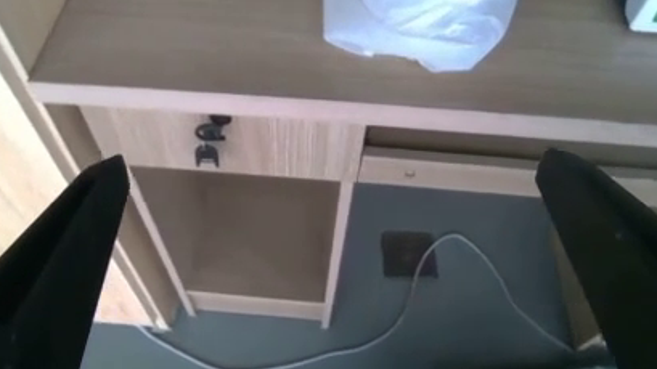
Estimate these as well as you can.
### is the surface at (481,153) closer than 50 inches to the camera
yep

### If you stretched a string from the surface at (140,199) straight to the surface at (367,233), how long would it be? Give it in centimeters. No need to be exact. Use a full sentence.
In the real scene, the surface at (140,199) and the surface at (367,233) are separated by 61 centimeters, point to point.

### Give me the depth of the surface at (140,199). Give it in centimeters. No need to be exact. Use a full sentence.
Measured from the camera, the surface at (140,199) is 68 centimeters away.

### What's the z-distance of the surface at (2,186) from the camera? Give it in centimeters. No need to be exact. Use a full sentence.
From where the picture was taken, the surface at (2,186) is about 58 centimeters away.

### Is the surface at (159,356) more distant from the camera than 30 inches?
yep

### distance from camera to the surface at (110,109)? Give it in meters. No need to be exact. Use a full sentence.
The surface at (110,109) is at a depth of 0.51 meters.

